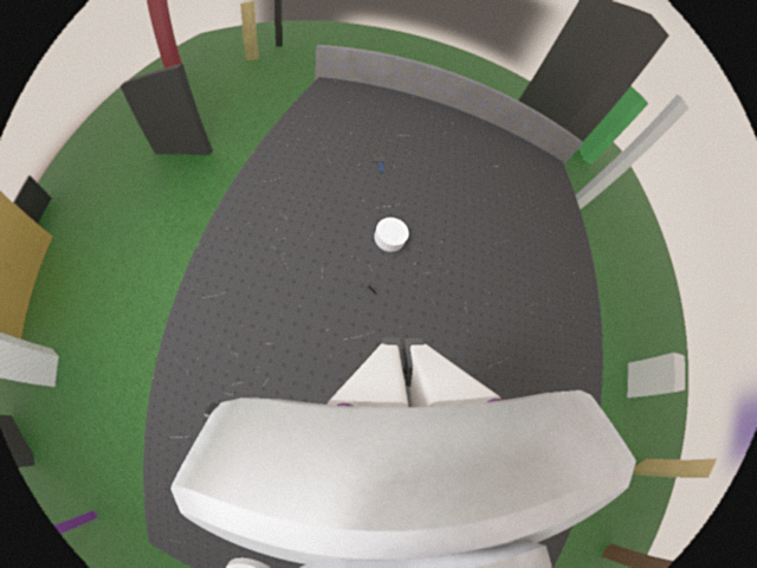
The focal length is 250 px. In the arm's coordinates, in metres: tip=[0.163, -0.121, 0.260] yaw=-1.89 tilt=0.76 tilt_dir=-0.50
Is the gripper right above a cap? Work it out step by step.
Cap: at (390, 234)
Spot straight below the gripper: (358, 364)
Error right in the image ≈ 0.038 m
Error up in the image ≈ 0.182 m
Image right, in the arm's axes = (cos(yaw), sin(yaw)) = (cos(-1.89), sin(-1.89)) = (-0.314, -0.949)
Image up, in the arm's axes = (-sin(yaw), cos(yaw)) = (0.949, -0.314)
Move = error right × image right + error up × image up = 0.038 × (-0.314, -0.949) + 0.182 × (0.949, -0.314) = (0.161, -0.093) m
New position = tip + move = (0.163, -0.121) + (0.161, -0.093) = (0.324, -0.214) m
Distance to move = √(0.161² + (-0.093)²) = 0.186 m
Lined up (within 0.02 m)? 0.186 ≥ 0.02, so no
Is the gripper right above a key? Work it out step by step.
Key: at (379, 160)
Spot straight below the gripper: (358, 364)
Error right in the image ≈ 0.021 m
Error up in the image ≈ 0.361 m
Image right, in the arm's axes = (cos(yaw), sin(yaw)) = (cos(-1.89), sin(-1.89)) = (-0.314, -0.949)
Image up, in the arm's axes = (-sin(yaw), cos(yaw)) = (0.949, -0.314)
Move = error right × image right + error up × image up = 0.021 × (-0.314, -0.949) + 0.361 × (0.949, -0.314) = (0.336, -0.133) m
New position = tip + move = (0.163, -0.121) + (0.336, -0.133) = (0.499, -0.254) m
Distance to move = √(0.336² + (-0.133)²) = 0.361 m
Lined up (within 0.02 m)? 0.361 ≥ 0.02, so no
